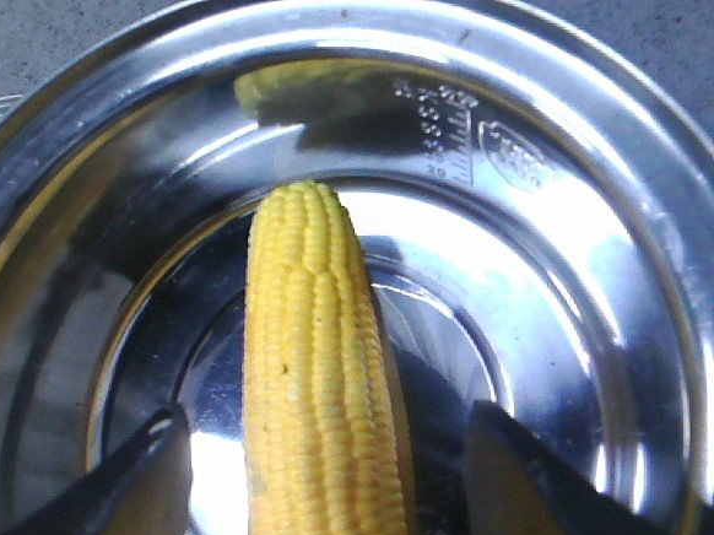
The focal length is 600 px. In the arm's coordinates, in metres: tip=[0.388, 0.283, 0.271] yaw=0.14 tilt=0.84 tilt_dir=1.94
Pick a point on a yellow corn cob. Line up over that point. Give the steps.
Yellow corn cob: pixel (314, 404)
Spot straight below the gripper: (373, 476)
Offset right in the image ≈ -0.013 m
Offset up in the image ≈ 0.019 m
Image right, in the arm's axes = (cos(yaw), sin(yaw)) = (cos(0.14), sin(0.14)) = (0.990, 0.140)
Image up, in the arm's axes = (-sin(yaw), cos(yaw)) = (-0.140, 0.990)
Move = offset right × image right + offset up × image up = -0.013 × (0.990, 0.140) + 0.019 × (-0.140, 0.990) = (-0.016, 0.017) m
Goal = tip + move = (0.388, 0.283) + (-0.016, 0.017) = (0.372, 0.300) m
Length of the move = √((-0.016)² + 0.017²) = 0.023 m
Lined up to begin with (within 0.02 m)? 0.023 ≥ 0.02, so no
